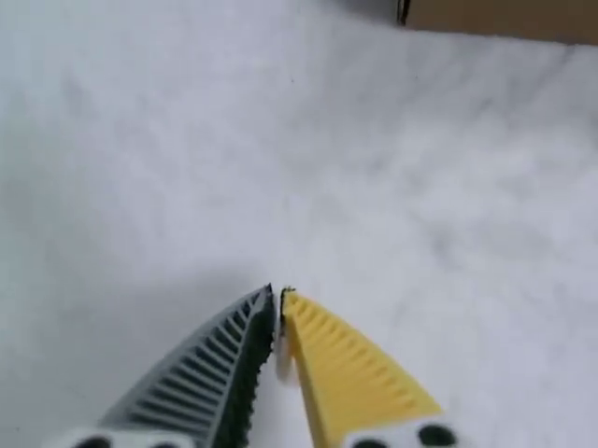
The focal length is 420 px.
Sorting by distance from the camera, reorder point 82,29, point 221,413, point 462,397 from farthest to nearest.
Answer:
1. point 82,29
2. point 462,397
3. point 221,413

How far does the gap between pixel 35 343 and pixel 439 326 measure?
0.457 ft

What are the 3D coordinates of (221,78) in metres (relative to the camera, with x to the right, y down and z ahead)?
(-0.031, -0.057, 0.165)

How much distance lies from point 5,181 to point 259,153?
0.327 ft

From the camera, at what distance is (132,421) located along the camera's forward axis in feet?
0.26

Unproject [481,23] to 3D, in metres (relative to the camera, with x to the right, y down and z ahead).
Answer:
(0.065, -0.072, 0.151)

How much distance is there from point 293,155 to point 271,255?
38 millimetres

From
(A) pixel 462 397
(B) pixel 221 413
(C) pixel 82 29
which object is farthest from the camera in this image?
(C) pixel 82 29

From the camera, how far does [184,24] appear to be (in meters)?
0.17

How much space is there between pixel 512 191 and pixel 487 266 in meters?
0.03

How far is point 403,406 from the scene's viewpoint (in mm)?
85

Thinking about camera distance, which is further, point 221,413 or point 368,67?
point 368,67

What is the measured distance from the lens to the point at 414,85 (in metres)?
0.16

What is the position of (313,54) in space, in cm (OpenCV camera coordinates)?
(0.5, -6.6, 16.4)

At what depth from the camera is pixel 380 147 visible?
6.04 inches

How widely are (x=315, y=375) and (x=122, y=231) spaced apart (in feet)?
0.32

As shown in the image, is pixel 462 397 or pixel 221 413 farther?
pixel 462 397

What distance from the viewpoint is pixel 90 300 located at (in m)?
0.15

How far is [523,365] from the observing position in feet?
0.44

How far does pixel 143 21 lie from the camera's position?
17.4cm

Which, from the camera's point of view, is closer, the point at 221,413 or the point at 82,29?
the point at 221,413

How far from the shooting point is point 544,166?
0.482 ft

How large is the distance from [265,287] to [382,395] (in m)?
0.05
